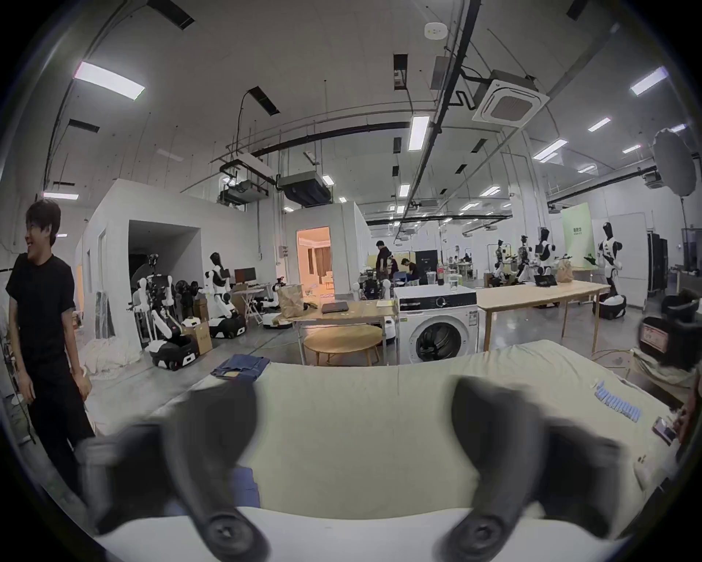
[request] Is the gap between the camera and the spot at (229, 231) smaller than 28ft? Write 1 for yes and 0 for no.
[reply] 1
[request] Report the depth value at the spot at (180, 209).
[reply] 11.1ft
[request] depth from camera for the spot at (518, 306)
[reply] 3.9ft
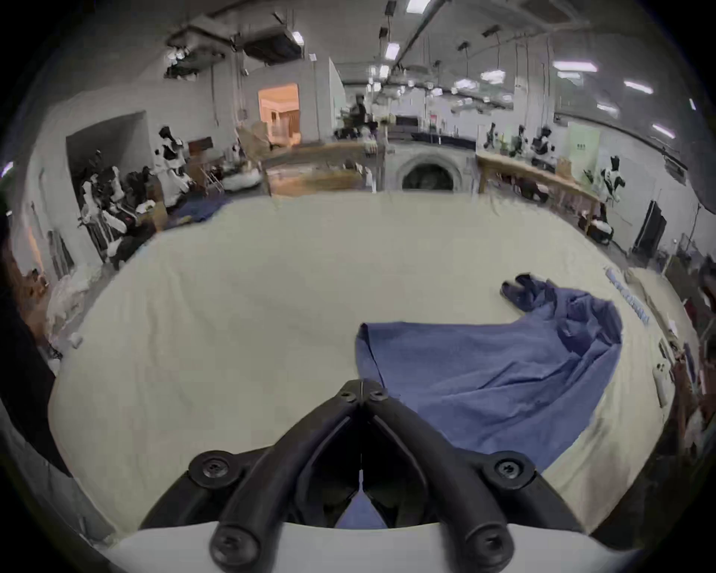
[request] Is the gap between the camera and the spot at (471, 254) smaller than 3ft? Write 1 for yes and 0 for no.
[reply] 1
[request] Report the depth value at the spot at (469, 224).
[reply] 1.9ft
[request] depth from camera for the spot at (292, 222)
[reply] 1.9ft
